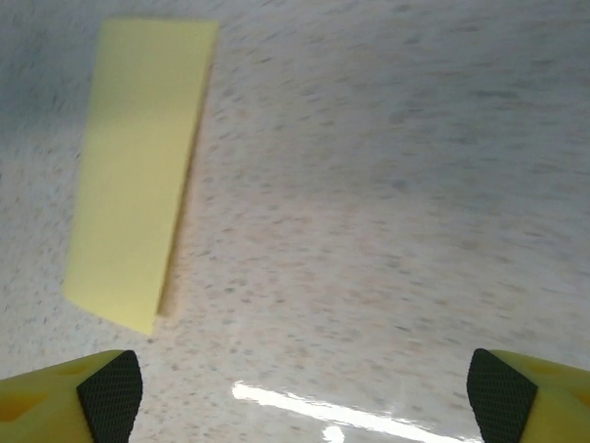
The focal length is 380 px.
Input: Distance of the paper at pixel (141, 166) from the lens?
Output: Around 0.247 metres
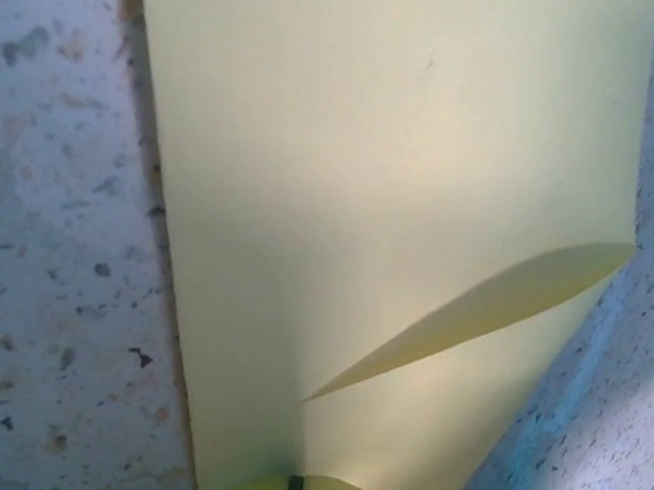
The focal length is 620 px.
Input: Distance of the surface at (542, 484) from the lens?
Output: Around 0.167 metres
